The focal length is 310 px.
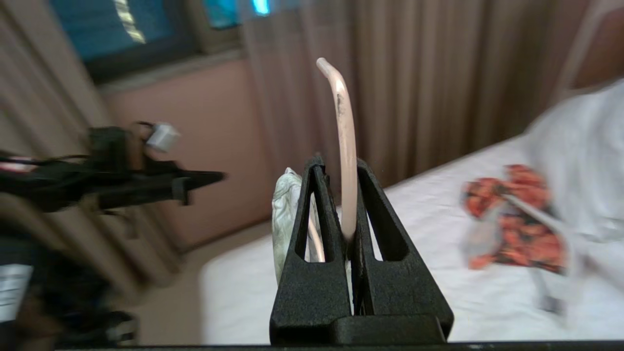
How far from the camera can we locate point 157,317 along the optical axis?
5.519 feet

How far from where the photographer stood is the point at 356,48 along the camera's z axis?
5.750 ft

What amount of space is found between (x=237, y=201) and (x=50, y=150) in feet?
3.107

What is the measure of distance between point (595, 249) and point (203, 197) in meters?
1.742

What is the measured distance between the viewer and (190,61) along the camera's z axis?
148.4 cm

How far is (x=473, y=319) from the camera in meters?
0.818

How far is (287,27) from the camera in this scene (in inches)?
62.12

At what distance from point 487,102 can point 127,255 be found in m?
2.345

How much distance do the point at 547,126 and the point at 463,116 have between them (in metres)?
0.819

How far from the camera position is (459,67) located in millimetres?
1851

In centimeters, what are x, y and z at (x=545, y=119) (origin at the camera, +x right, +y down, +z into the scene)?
(93.1, -23.0, 123.7)

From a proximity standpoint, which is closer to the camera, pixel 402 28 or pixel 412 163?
pixel 402 28

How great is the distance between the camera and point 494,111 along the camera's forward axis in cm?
199.3

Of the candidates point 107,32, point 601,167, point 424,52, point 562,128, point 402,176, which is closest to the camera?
point 601,167

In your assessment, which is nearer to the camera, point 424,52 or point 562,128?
point 562,128

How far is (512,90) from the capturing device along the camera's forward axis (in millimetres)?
1976

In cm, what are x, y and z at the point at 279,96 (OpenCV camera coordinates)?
(-19.1, -44.6, 173.7)
